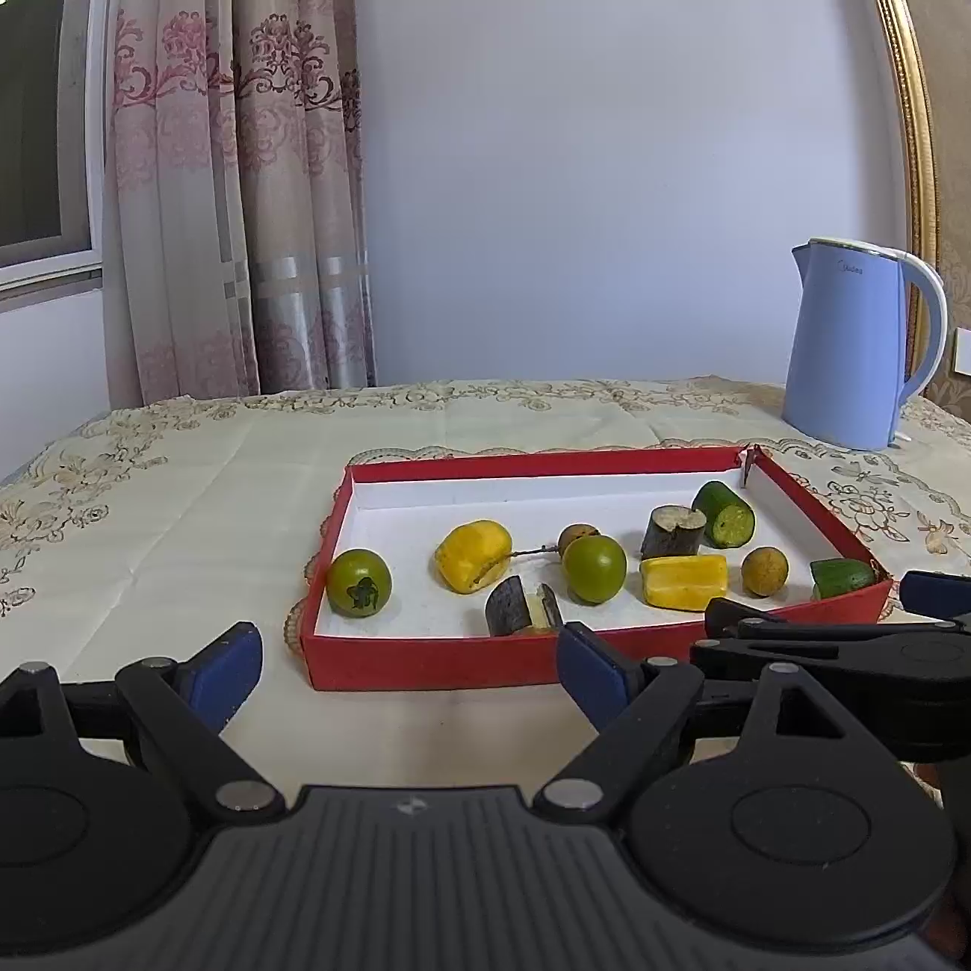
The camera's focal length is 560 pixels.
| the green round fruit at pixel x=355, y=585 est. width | 34 millimetres. |
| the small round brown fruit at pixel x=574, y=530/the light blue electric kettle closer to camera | The small round brown fruit. |
